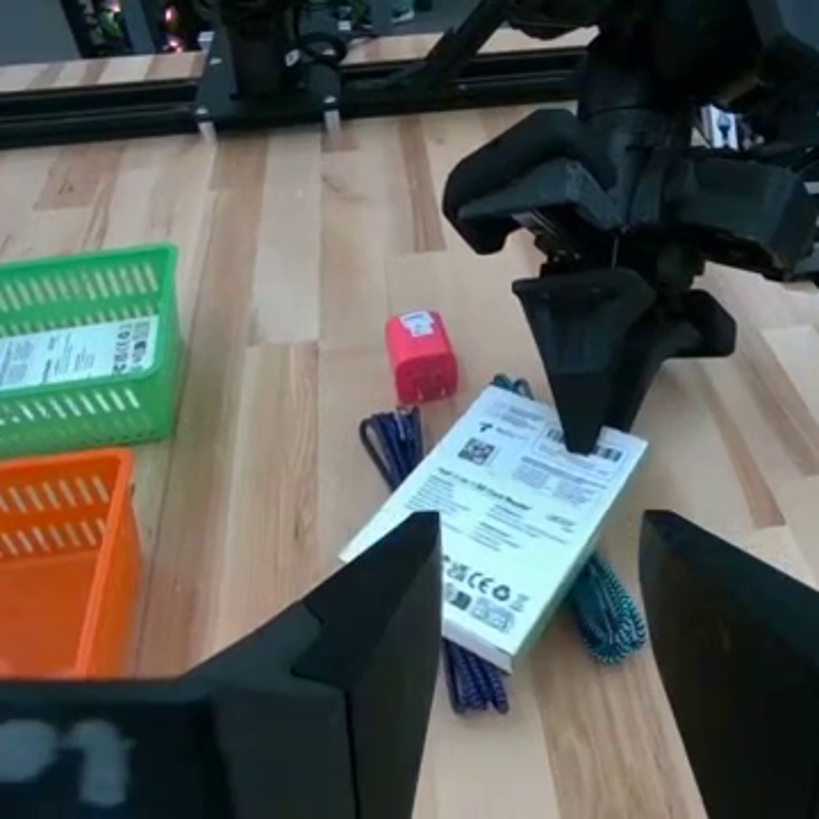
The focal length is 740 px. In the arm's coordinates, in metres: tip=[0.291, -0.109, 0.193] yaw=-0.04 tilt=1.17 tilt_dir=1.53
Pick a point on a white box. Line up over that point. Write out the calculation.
White box: at (517, 522)
Where the gripper would land: below the image
Gap right in the image ≈ 0.006 m
Gap up in the image ≈ 0.125 m
Image right, in the arm's axes = (cos(yaw), sin(yaw)) = (cos(-0.04), sin(-0.04)) = (0.999, -0.040)
Image up, in the arm's axes = (-sin(yaw), cos(yaw)) = (0.040, 0.999)
Move = gap right · image right + gap up · image up = 0.006 · (0.999, -0.040) + 0.125 · (0.040, 0.999) = (0.011, 0.125) m
Goal = tip + move = (0.291, -0.109) + (0.011, 0.125) = (0.302, 0.016) m
Length of the move = √(0.011² + 0.125²) = 0.125 m
Already lined up (within 0.02 m)? 0.125 ≥ 0.02, so no
